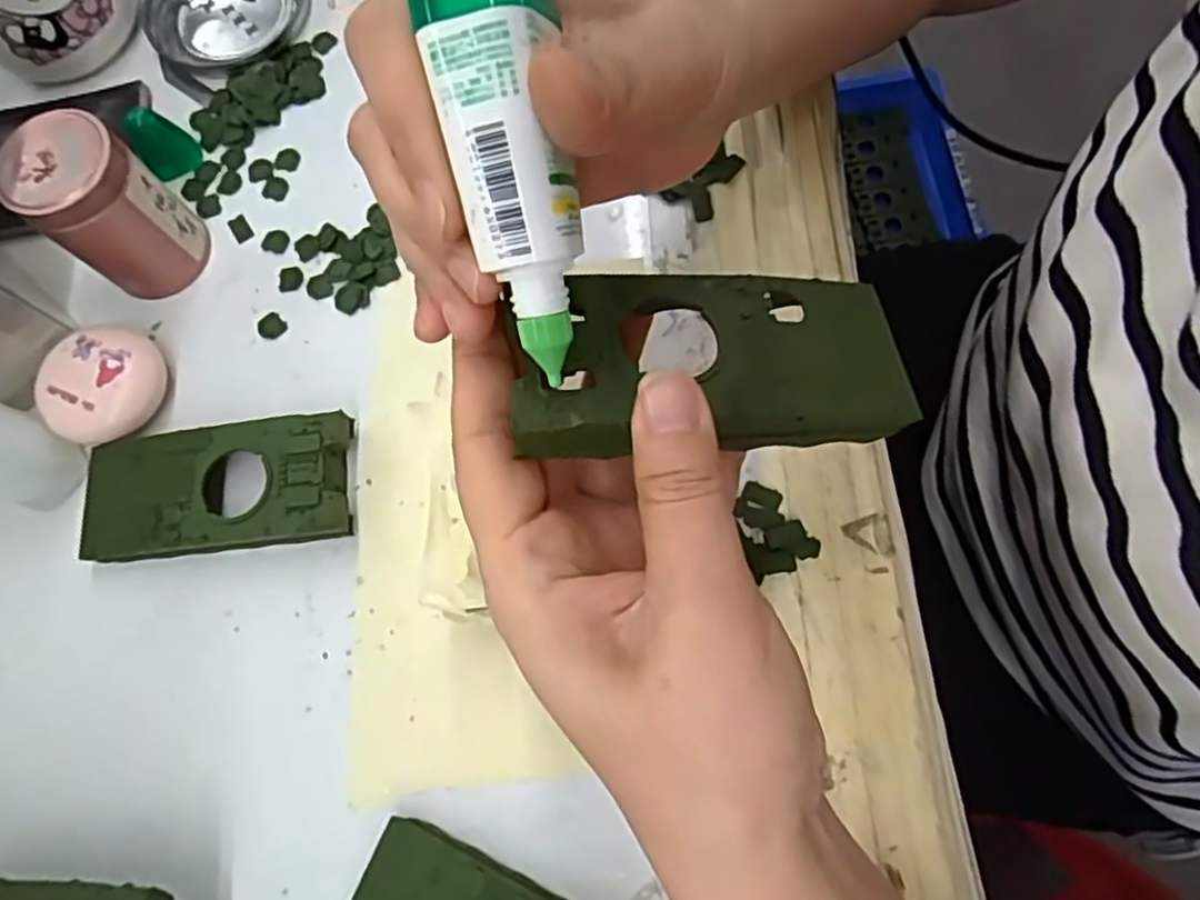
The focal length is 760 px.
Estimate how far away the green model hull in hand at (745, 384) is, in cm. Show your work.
Endpoints: (513, 387), (912, 387)
Physical span ~ 10.4 cm
Span in pixels = 912 - 513 = 399 px
Distance = focal length * physical span / span in pixels = 760 * 10.4 / 399 = 19.8 cm
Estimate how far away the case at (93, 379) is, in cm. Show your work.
Endpoints: (34, 384), (169, 384)
Physical span ~ 5.4 cm
Span in pixels = 169 - 34 = 135 px
Distance = focal length * physical span / span in pixels = 760 * 5.4 / 135 = 30.4 cm
